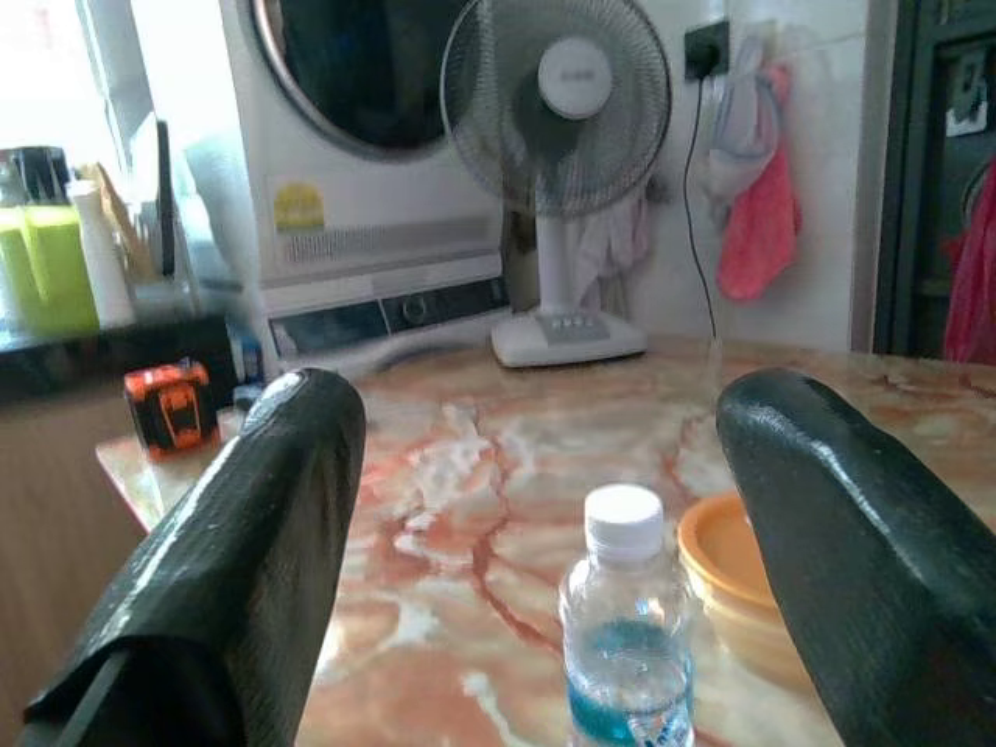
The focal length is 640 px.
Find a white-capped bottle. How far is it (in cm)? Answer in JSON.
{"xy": [624, 595], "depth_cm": 24.7}
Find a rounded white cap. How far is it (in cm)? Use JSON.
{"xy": [624, 514], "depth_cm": 24.7}
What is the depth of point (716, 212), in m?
1.117
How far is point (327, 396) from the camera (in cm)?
9.2
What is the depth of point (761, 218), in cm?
104.4
